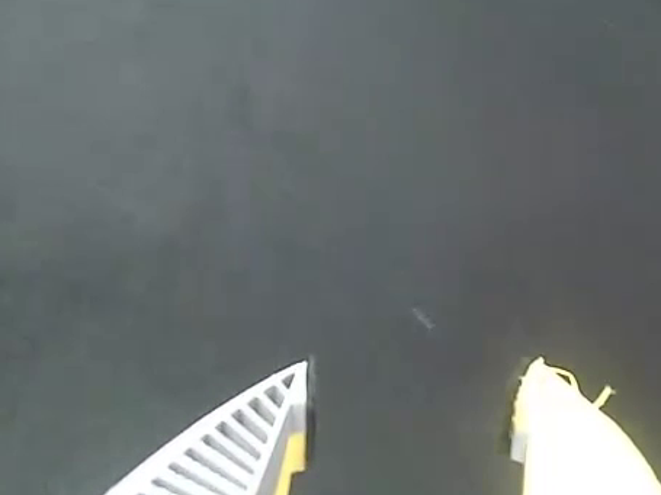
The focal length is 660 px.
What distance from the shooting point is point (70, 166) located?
1.063 feet

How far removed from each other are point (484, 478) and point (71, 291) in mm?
211

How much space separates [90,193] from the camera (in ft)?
1.057

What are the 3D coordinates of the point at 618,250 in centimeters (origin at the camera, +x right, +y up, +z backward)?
(14.6, -0.1, -33.2)

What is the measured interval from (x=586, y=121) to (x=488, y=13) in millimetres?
78

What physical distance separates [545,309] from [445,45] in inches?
5.79

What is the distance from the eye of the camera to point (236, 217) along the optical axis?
324 millimetres

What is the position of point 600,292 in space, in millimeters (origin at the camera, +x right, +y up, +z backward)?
(135, -22, -327)

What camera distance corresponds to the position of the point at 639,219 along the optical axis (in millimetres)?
335

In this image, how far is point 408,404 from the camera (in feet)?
1.020

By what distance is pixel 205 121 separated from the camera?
333 mm

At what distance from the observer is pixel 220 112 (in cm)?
33.4

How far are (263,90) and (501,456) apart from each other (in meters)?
0.213

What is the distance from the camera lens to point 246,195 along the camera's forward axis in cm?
32.7

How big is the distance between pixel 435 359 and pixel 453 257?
2.00 inches

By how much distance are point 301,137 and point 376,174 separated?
43 millimetres

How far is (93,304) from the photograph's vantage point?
0.313 metres

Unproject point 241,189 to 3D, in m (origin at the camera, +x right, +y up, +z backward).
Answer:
(-0.044, 0.029, -0.327)
